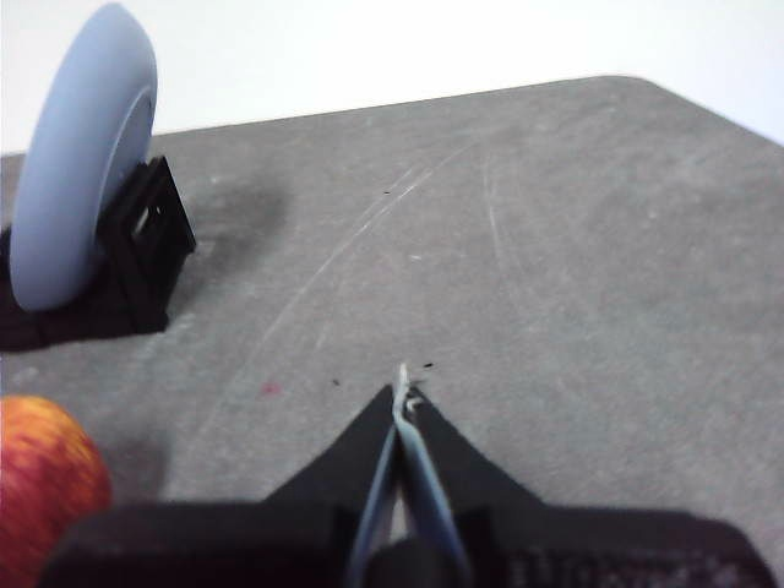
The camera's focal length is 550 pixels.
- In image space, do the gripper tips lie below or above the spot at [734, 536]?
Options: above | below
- above
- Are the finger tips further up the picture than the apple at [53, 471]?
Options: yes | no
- yes
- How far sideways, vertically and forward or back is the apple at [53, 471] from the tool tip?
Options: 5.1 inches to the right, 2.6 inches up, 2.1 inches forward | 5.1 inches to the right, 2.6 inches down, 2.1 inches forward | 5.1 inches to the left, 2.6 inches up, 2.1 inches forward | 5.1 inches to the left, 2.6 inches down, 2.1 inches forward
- 5.1 inches to the left, 2.6 inches down, 2.1 inches forward
